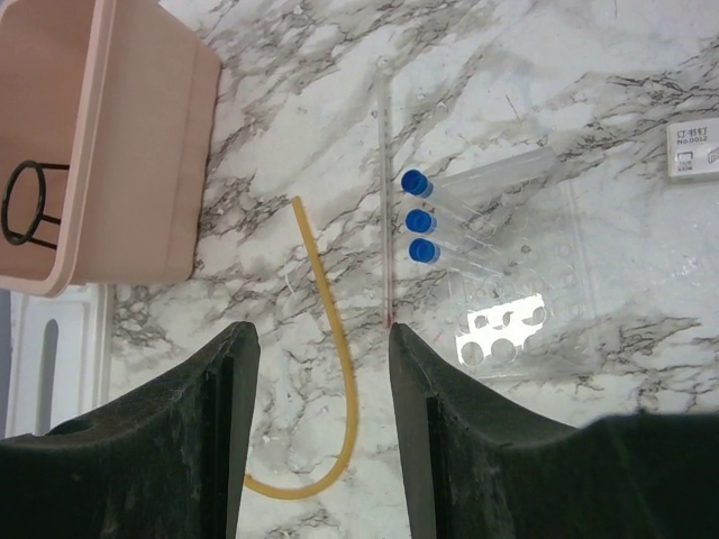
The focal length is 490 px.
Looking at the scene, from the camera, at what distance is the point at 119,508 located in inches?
2.23

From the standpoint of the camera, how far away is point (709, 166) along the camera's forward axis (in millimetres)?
264

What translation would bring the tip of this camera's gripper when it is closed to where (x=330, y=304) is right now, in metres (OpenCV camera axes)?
(-0.012, 0.009, 0.247)

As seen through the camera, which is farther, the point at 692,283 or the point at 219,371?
the point at 692,283

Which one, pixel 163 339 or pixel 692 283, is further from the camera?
pixel 163 339

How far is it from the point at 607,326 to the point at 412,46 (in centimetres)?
25.2

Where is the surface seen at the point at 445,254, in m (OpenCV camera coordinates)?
(0.061, -0.011, 0.352)

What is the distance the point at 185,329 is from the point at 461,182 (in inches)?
12.21

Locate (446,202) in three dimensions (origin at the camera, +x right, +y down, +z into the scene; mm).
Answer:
(62, -48, 356)

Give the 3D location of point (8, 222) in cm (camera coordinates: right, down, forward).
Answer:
(-35.8, -4.8, 47.7)

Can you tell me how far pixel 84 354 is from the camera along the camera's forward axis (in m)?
0.556

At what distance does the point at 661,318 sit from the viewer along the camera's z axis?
0.920 feet

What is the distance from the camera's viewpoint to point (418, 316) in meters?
0.357

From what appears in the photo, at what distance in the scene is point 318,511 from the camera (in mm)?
382

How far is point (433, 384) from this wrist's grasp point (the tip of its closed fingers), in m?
0.060

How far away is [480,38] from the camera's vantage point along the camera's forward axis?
0.358 metres

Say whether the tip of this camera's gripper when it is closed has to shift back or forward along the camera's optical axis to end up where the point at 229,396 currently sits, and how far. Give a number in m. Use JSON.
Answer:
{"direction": "back", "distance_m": 0.039}

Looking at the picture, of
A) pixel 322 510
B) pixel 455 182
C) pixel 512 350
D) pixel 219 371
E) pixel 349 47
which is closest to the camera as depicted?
pixel 219 371

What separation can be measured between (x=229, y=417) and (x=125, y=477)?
0.170 ft

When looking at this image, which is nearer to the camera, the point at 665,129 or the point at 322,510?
the point at 665,129

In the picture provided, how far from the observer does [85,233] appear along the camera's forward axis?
1.221 ft

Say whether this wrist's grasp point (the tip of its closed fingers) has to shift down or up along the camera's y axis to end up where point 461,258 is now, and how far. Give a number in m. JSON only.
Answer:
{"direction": "up", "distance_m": 0.027}

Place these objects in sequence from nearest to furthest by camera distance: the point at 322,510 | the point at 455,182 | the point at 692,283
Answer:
the point at 692,283 < the point at 455,182 < the point at 322,510

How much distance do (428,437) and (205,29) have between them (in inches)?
22.33

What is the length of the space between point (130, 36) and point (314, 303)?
0.271 meters

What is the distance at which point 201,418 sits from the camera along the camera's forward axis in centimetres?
8.8

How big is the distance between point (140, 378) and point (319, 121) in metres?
0.334
